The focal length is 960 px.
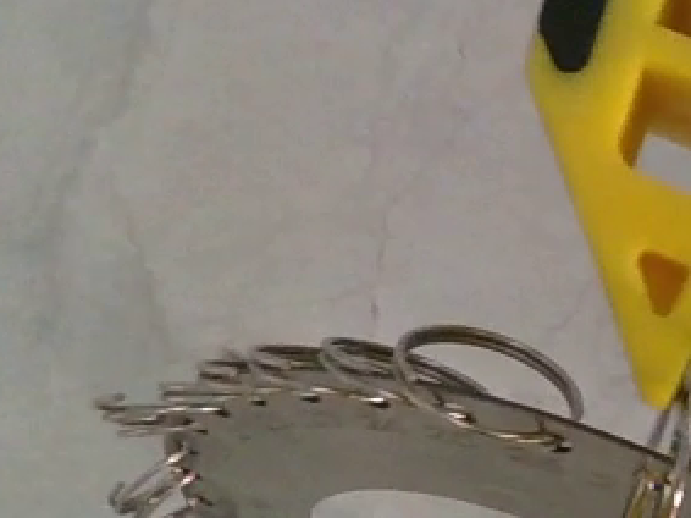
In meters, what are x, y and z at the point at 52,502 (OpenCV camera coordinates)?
(-0.089, 0.075, 0.316)

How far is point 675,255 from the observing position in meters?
0.086

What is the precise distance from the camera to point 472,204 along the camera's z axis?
0.377 metres

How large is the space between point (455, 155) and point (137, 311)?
13.7 centimetres

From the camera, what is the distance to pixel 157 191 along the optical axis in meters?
0.383

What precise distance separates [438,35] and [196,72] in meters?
0.106

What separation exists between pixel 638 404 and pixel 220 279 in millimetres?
157

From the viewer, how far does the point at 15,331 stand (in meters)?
0.350

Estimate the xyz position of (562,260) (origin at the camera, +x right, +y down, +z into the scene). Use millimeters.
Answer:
(84, 0, 362)

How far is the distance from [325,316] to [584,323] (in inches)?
3.72

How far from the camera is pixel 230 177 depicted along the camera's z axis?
38.6 centimetres

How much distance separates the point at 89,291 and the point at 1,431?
0.183ft

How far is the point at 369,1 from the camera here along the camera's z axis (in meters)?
0.442

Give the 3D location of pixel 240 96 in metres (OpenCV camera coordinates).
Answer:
(-0.042, -0.068, 0.410)

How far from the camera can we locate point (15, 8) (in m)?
0.438

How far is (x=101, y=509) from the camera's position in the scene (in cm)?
31.4

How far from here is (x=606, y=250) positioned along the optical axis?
3.49 inches
